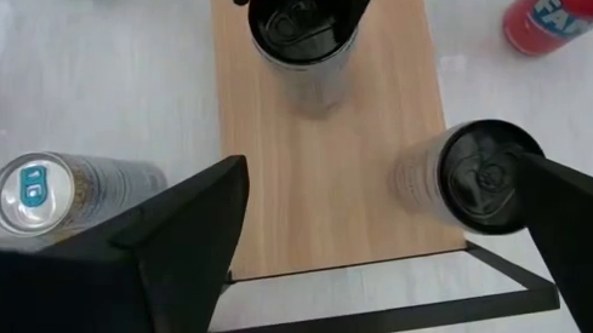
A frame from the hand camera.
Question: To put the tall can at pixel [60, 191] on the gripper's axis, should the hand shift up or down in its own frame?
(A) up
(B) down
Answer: (B)

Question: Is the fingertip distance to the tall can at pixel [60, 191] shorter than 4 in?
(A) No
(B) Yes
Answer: (A)

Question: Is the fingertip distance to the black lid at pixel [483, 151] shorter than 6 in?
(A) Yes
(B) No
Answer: (A)

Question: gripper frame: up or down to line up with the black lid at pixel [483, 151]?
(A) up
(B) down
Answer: (B)

